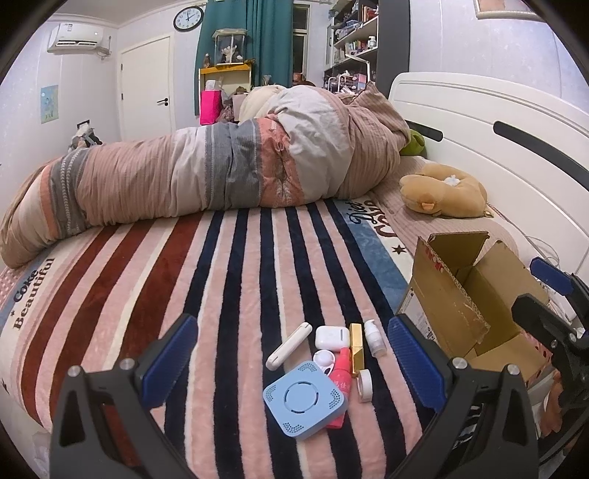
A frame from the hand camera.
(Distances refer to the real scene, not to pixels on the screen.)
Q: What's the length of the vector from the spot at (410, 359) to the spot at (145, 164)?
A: approx. 63.8 centimetres
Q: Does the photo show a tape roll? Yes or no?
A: yes
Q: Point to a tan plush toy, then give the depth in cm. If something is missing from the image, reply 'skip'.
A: (442, 195), 47.1 centimetres
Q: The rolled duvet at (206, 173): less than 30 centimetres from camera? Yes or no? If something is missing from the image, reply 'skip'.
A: no
